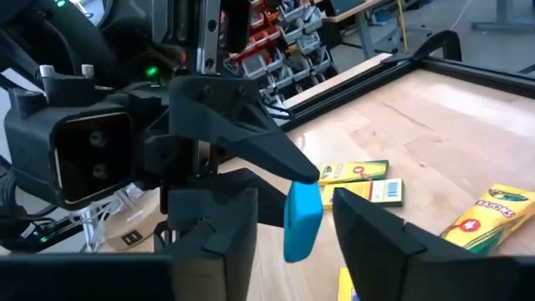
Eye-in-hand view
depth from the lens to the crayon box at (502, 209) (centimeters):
22.3
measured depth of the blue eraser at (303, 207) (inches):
4.1
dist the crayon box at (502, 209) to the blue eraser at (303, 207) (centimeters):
21.9
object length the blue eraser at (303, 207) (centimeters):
3.0
